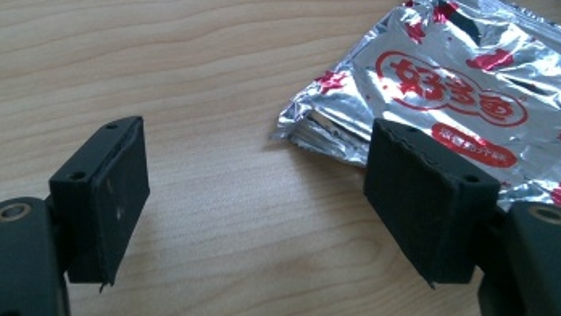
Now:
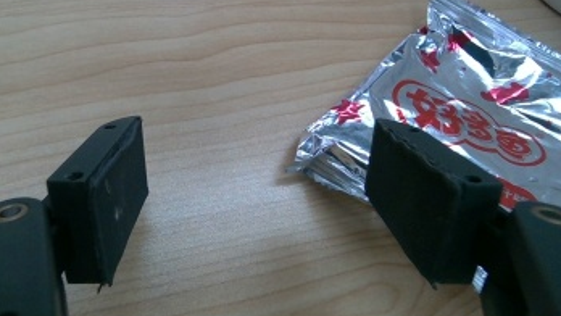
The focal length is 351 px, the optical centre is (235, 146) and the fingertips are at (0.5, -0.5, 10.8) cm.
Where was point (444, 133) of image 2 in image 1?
[426, 98]
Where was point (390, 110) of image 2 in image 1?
[374, 80]
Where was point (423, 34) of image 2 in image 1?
[408, 7]
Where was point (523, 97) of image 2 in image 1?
[508, 63]
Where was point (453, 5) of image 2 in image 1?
out of view
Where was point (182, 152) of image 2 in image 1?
[173, 124]
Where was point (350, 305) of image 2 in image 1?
[333, 258]
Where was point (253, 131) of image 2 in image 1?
[241, 103]
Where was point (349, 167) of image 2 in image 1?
[329, 130]
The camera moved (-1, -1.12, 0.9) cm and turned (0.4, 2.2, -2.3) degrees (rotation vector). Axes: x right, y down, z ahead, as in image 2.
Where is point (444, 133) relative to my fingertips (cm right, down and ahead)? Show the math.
In image 1: (426, 98)
Lens distortion: small
With the camera's turn undone = (426, 98) rotated by (-0.4, -2.2, 2.3) degrees = (410, 109)
Shift in x = 410 - 444 = -34 px
Pixels from centre = 410 - 235 = 175 px
Depth = (focal length * move right - pixels from centre * move ahead) / shift = (351 * (-1) - 175 * 0.9) / (-34) = (-351 - 157.5) / (-34) = -508.5 / (-34) = 15.0 cm
Right of the camera = (x - centre x) * depth / focal length = (444 - 235) * 15.0 / 351 = 8.9 cm
Down from the camera = (y - centre y) * depth / focal length = (133 - 146) * 15.0 / 351 = -0.6 cm
From the fingertips = (right, down, depth) - fingertips = (8.9, -0.6, 15.0) - (0.5, -0.5, 10.8) = (8.4, -0.1, 4.2) cm
Between the fingers? no
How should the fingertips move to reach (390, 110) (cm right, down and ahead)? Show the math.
In image 1: (374, 80)
Lens distortion: small
With the camera's turn undone = (374, 80) rotated by (-0.4, -2.2, 2.3) degrees = (361, 89)
Shift in x = 361 - 390 = -29 px
Pixels from centre = 361 - 235 = 126 px
Depth = (focal length * move right - pixels from centre * move ahead) / shift = (351 * (-1) - 126 * 0.9) / (-29) = (-351 - 113.4) / (-29) = -464.4 / (-29) = 16.0 cm
Right of the camera = (x - centre x) * depth / focal length = (390 - 235) * 16.0 / 351 = 7.1 cm
Down from the camera = (y - centre y) * depth / focal length = (110 - 146) * 16.0 / 351 = -1.6 cm
From the fingertips = (right, down, depth) - fingertips = (7.1, -1.6, 16.0) - (0.5, -0.5, 10.8) = (6.6, -1.1, 5.2) cm
Between the fingers? no
